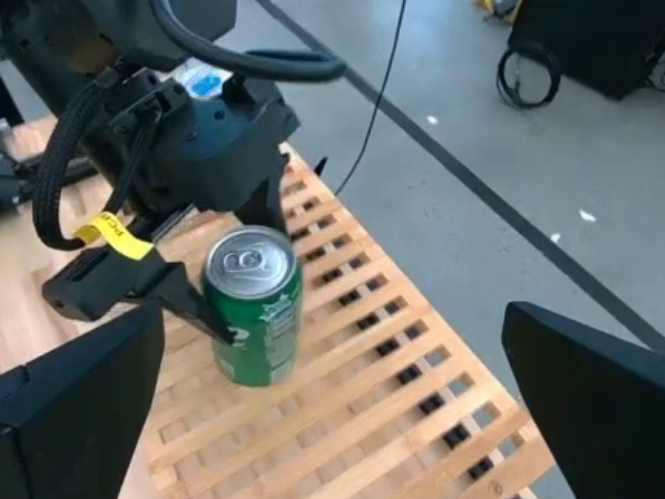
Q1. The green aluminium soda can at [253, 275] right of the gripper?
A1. no

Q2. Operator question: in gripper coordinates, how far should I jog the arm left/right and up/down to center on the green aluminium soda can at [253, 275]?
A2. left by 34 millimeters, down by 72 millimeters

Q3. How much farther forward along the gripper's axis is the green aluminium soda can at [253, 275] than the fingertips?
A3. 177 millimeters

